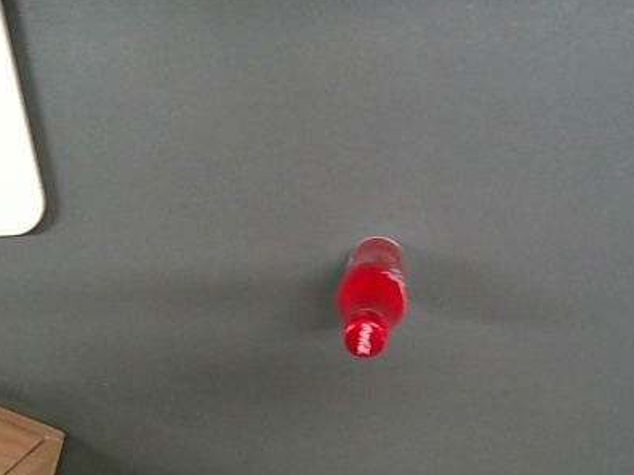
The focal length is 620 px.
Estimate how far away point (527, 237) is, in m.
0.554
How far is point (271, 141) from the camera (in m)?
0.543
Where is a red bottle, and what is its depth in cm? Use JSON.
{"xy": [372, 295], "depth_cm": 43.4}
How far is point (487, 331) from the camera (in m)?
0.584
